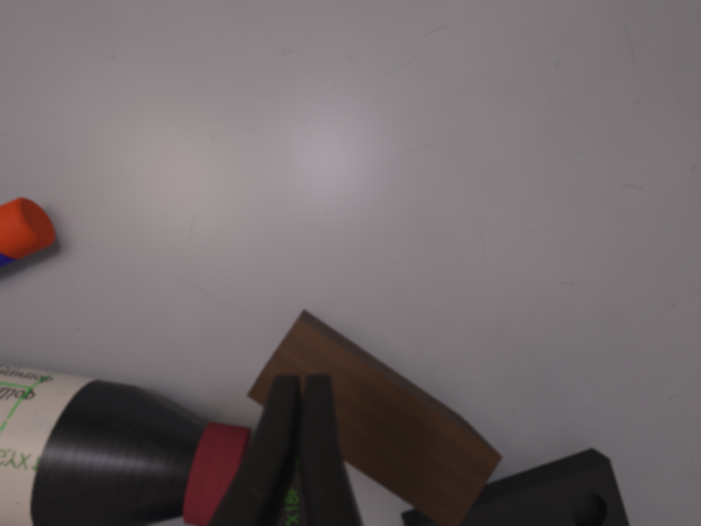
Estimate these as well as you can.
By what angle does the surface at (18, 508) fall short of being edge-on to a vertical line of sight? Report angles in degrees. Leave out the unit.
69

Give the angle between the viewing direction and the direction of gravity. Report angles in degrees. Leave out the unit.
4

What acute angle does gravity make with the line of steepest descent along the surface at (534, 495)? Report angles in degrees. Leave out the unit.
89

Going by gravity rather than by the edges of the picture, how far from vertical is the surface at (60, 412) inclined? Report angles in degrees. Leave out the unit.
41

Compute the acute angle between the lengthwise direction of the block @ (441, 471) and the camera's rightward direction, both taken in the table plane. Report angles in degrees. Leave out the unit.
34

